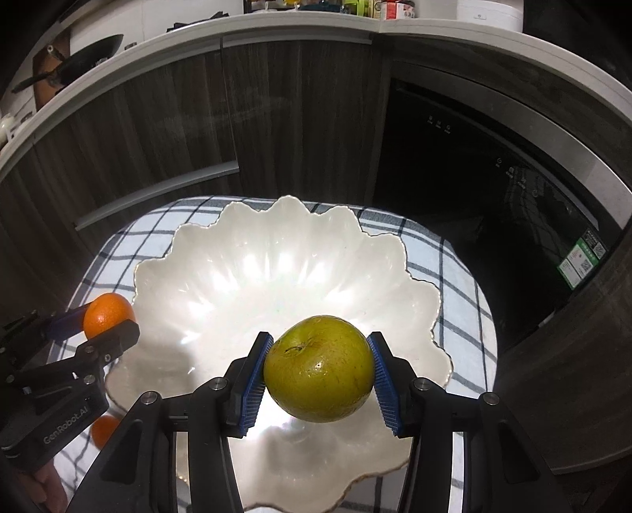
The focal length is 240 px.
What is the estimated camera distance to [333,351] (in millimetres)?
85

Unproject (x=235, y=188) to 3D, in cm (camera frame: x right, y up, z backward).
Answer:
(-23.8, 23.6, -63.2)

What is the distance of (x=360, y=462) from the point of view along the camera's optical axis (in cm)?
12.2

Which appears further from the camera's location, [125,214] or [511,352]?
[125,214]

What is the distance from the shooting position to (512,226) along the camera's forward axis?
11.98 inches

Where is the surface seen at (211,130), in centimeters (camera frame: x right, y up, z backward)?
(-26.5, 34.7, -47.7)

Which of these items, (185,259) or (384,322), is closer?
(384,322)

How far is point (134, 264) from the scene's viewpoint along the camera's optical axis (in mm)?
281

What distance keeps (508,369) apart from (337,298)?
41.1cm

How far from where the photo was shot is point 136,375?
0.15 metres

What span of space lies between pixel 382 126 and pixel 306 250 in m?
0.53

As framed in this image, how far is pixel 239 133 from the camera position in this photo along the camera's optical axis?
51.0 centimetres

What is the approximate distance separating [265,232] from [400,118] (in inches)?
18.97

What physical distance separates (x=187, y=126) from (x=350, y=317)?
0.56 meters

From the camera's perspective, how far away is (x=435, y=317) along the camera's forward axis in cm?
17.1

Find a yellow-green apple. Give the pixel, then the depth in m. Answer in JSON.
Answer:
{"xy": [319, 369], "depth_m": 0.081}

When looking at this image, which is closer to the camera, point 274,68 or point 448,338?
point 448,338

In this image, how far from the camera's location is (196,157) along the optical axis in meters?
0.52
